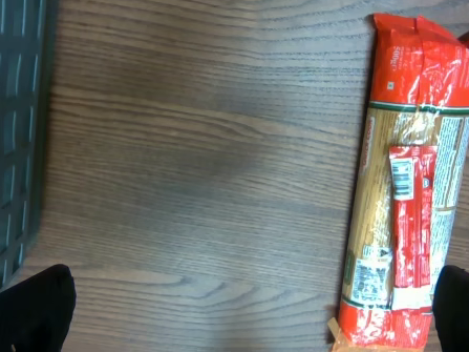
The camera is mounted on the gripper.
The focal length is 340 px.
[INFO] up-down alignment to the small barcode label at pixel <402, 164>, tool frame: Down: 41mm.
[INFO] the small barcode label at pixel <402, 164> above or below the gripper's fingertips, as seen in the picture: Above.
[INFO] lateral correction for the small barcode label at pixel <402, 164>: Right.
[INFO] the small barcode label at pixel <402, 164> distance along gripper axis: 161mm.
